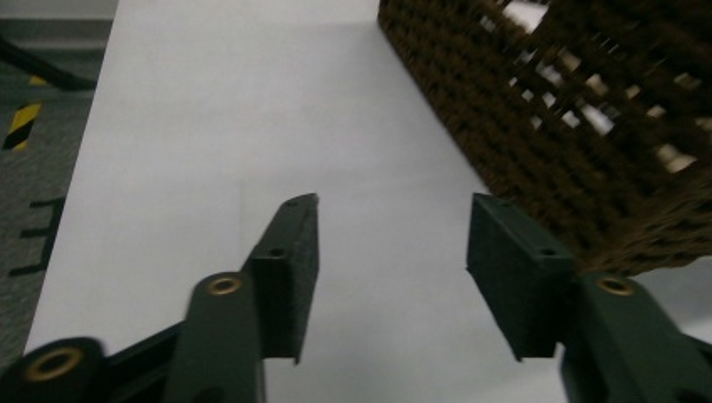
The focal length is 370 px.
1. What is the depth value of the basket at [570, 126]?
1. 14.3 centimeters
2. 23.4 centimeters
1. 14.3 centimeters
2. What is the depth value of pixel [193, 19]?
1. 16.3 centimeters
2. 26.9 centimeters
2. 26.9 centimeters
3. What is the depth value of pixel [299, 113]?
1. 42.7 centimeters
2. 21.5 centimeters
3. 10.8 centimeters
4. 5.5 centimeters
2. 21.5 centimeters
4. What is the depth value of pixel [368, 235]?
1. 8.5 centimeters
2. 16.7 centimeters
2. 16.7 centimeters
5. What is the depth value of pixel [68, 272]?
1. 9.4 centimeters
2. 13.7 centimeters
2. 13.7 centimeters
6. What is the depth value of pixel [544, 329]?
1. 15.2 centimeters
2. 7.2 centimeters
2. 7.2 centimeters
